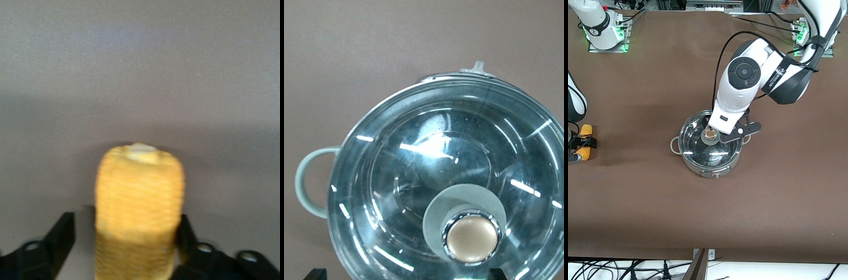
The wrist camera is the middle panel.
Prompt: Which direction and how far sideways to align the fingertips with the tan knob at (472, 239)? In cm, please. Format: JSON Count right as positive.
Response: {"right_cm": 4.4}

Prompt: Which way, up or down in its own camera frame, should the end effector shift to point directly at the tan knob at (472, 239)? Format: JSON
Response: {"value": "up"}

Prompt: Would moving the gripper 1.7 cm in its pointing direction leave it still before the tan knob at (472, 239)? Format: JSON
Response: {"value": true}

